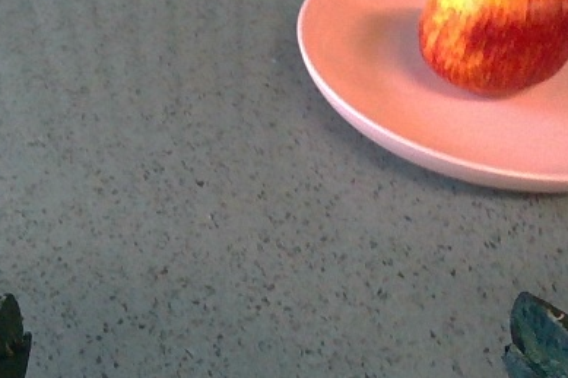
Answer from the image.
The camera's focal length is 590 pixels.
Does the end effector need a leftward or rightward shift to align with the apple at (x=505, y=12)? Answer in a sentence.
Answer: The side of the gripper that the apple at (x=505, y=12) is on is the right.
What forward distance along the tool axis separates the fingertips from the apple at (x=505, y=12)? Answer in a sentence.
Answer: The apple at (x=505, y=12) lies ahead of the gripper tips, along the gripper axis, by 17.0 cm.
